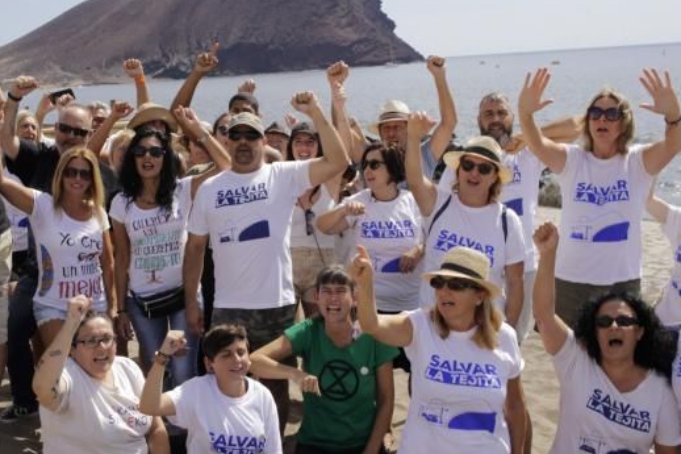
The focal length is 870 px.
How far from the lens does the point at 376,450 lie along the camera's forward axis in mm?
5216

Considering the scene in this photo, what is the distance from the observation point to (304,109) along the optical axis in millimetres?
5753

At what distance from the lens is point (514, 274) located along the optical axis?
557 centimetres

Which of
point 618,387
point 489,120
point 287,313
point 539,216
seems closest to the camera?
point 618,387

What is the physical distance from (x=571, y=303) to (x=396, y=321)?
5.35 ft

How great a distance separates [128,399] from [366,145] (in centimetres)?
321

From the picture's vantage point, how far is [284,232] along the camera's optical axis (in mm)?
5610

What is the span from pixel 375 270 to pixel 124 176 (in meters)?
1.84

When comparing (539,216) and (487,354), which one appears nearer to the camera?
(487,354)

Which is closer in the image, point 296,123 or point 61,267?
point 61,267

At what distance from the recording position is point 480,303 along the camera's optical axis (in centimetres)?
477

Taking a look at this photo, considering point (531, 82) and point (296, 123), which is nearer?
point (531, 82)

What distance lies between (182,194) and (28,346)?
5.16 feet

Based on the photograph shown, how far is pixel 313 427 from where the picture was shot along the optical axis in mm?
5331

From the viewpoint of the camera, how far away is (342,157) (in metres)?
5.57

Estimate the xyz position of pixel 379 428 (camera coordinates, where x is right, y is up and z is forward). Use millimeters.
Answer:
(233, -1218, 5258)

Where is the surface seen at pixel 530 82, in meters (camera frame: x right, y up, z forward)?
(1.30, 0.99, 6.09)

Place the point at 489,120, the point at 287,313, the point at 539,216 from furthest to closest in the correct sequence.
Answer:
the point at 539,216
the point at 489,120
the point at 287,313

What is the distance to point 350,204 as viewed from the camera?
5824 mm

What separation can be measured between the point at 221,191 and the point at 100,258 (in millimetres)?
923

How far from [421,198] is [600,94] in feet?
4.45

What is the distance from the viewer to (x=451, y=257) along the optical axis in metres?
4.66

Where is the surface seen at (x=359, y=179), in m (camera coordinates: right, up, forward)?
(0.16, 0.41, 7.48)
